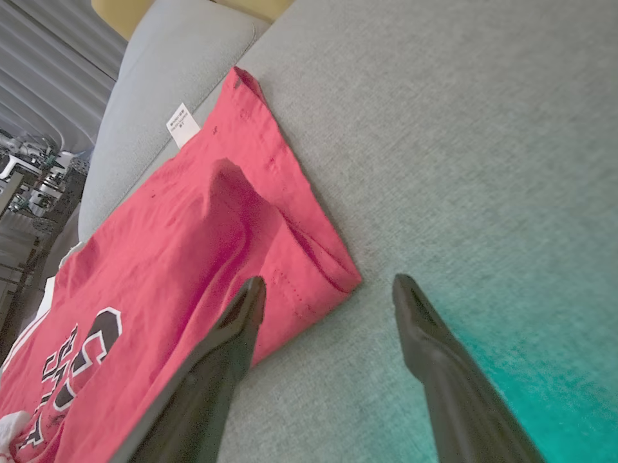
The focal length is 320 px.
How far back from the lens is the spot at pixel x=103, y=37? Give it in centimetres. Estimated at 264.8 centimetres.
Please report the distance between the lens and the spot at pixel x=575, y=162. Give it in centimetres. Around 8.8 centimetres.
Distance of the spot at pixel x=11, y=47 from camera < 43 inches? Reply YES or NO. NO
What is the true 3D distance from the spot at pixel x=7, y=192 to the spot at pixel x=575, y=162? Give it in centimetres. It comes to 238.5 centimetres.
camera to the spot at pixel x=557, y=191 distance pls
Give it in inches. I'd estimate 3.5 inches.
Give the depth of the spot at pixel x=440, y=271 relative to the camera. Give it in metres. Maybe 0.100 metres.
